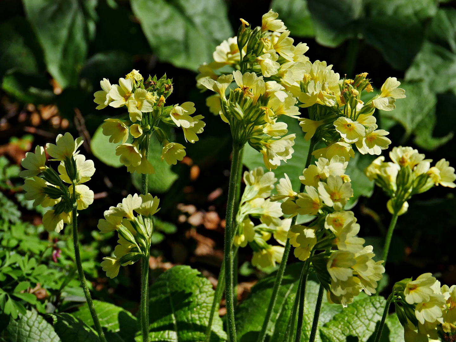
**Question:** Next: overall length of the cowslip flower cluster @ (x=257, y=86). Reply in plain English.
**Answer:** About 8.6 centimetres, I think.

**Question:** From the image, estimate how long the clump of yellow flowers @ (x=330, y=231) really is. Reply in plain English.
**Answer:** Approximately 7.2 centimetres.

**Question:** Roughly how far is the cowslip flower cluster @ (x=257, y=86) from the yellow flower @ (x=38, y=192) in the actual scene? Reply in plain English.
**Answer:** Close to 13.7 centimetres.

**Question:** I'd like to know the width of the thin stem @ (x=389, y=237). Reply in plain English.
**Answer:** Roughly 0.4 centimetres.

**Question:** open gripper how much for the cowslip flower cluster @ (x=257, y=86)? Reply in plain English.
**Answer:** Maybe 5.6 centimetres.

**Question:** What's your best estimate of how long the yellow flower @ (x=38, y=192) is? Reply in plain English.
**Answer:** My estimate is 2.1 centimetres.

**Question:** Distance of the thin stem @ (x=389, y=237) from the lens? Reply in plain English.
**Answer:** 44.8 centimetres or so.

